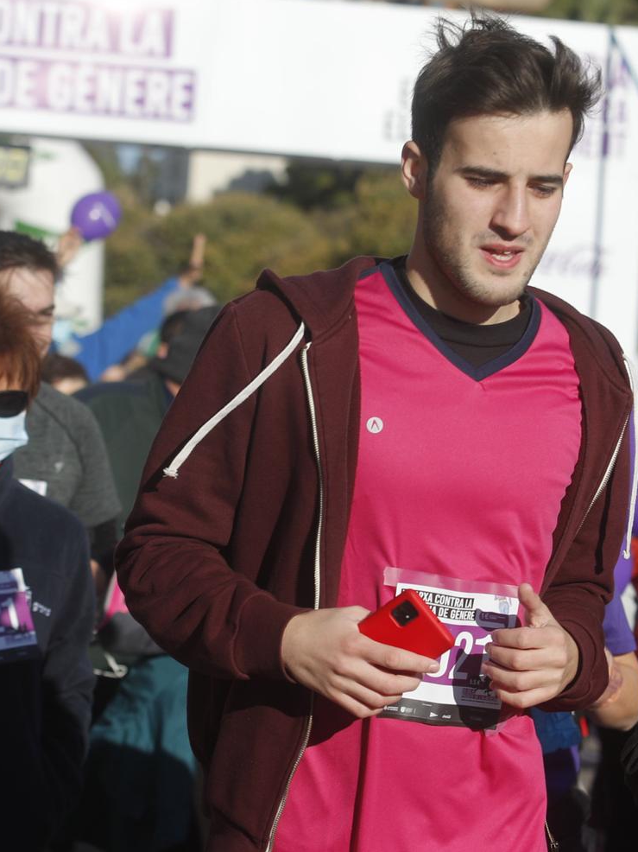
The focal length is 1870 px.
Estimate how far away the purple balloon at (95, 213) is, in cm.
1107.8
